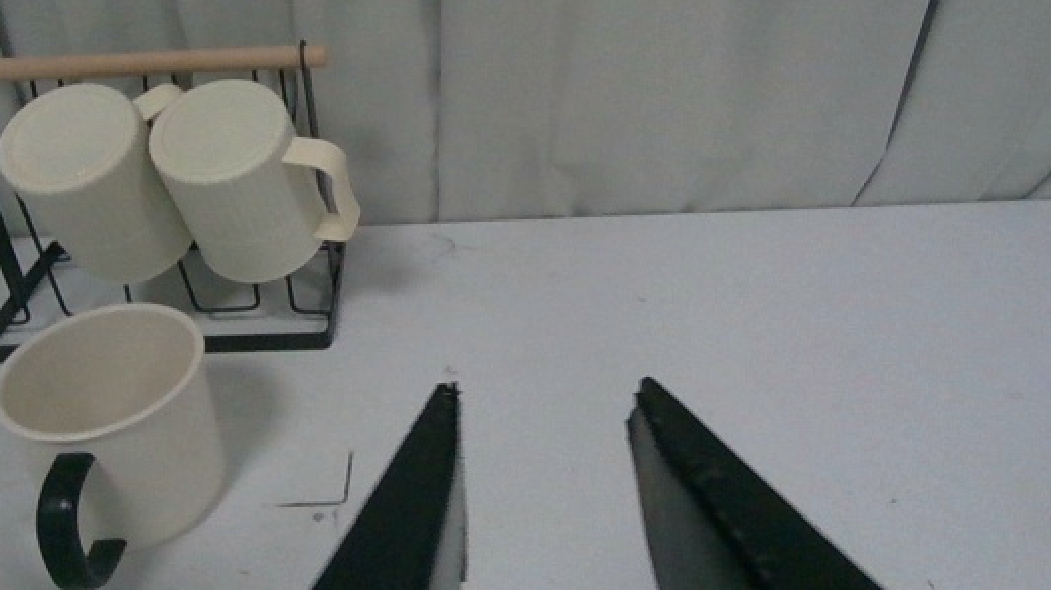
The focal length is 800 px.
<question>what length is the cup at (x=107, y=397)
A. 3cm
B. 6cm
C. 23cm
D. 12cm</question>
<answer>D</answer>
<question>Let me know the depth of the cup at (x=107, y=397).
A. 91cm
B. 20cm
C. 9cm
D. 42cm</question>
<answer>D</answer>
